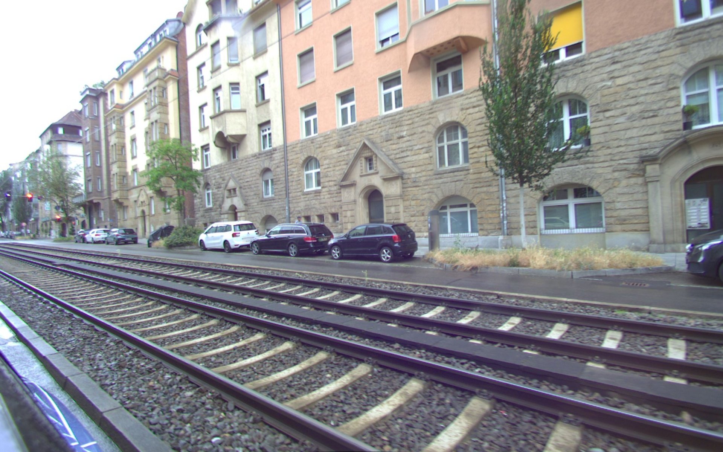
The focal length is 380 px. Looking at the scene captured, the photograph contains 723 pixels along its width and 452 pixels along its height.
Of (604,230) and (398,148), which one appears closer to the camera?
(604,230)

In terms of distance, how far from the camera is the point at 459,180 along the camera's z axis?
16.6 metres

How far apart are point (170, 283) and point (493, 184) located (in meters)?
12.5

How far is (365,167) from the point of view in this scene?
66.0 feet

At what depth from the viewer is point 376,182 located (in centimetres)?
1950

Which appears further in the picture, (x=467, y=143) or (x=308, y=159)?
(x=308, y=159)

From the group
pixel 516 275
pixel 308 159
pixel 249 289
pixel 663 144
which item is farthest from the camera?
pixel 308 159

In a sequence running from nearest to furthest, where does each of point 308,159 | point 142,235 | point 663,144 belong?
point 663,144 < point 308,159 < point 142,235

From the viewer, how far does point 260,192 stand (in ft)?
87.0

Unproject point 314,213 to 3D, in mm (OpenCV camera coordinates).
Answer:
(-2500, -672, 22838)

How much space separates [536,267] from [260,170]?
20.3m

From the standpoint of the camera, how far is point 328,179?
2188 centimetres

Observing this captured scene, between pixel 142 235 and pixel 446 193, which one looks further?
pixel 142 235

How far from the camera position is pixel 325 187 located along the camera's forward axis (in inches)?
867

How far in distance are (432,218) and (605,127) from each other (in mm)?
6655

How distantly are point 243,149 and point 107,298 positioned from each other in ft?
66.6

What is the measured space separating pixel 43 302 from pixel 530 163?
1304cm

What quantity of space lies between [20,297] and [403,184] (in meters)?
14.5

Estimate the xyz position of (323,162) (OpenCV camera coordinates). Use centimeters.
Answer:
(-192, -359, 2219)

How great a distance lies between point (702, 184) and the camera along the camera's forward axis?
11833 millimetres

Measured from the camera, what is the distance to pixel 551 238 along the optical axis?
14.4 metres

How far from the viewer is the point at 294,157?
941 inches

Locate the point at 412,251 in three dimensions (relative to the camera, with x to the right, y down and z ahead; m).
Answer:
(2.09, 0.95, 13.89)
